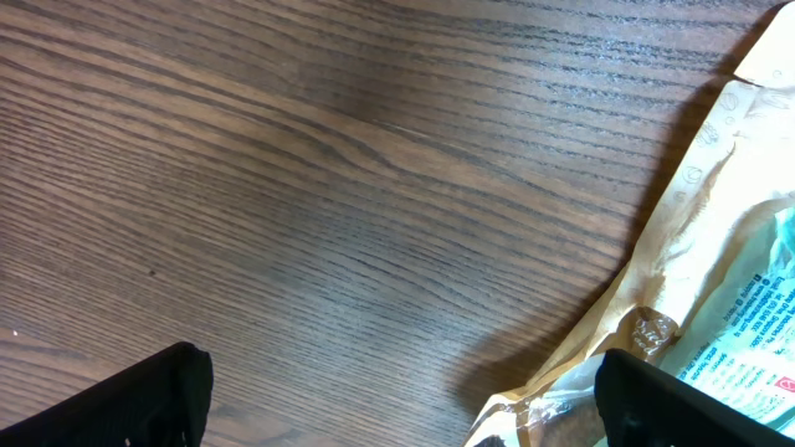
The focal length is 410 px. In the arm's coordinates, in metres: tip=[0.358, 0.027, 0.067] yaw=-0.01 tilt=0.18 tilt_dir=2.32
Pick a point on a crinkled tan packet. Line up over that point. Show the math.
Crinkled tan packet: pixel (733, 181)
Where the gripper would land: (420, 250)
Offset right in the picture ≈ 0.107 m
Offset up in the picture ≈ 0.034 m
Picture right, in the arm's axes = (cos(yaw), sin(yaw)) = (cos(-0.01), sin(-0.01)) = (1.000, -0.010)
Picture up, in the arm's axes = (-sin(yaw), cos(yaw)) = (0.010, 1.000)
Move = offset right × picture right + offset up × picture up = 0.107 × (1.000, -0.010) + 0.034 × (0.010, 1.000) = (0.107, 0.033) m
Goal = tip + move = (0.358, 0.027) + (0.107, 0.033) = (0.465, 0.060) m
Distance to move = √(0.107² + 0.033²) = 0.112 m
Lined up already (within 0.02 m)? 0.112 ≥ 0.02, so no
